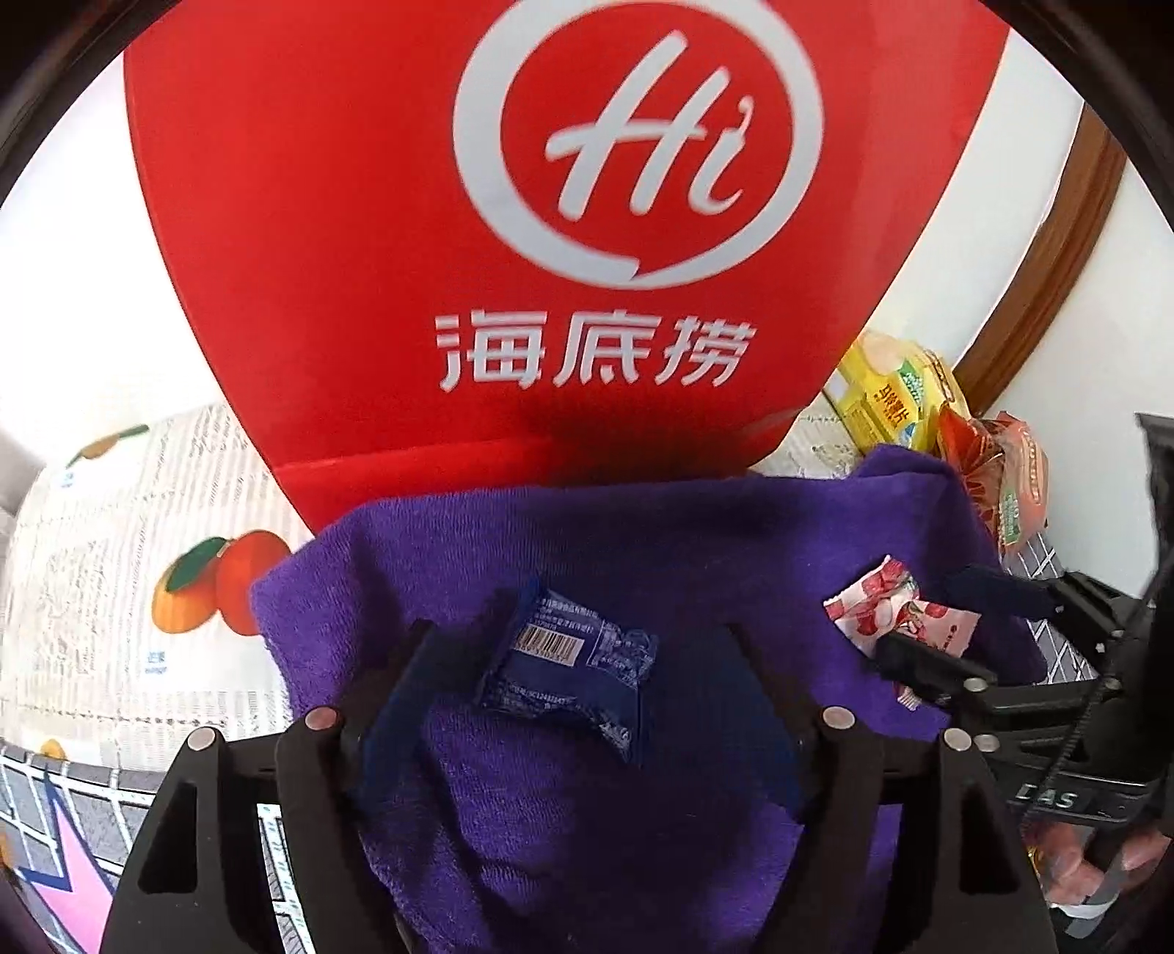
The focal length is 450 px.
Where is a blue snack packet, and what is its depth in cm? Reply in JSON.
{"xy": [564, 664], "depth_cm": 14.1}
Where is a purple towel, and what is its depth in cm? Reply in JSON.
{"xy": [515, 836], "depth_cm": 11.9}
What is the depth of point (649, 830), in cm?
12.6
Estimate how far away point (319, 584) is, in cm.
12.4
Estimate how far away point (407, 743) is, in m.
0.078
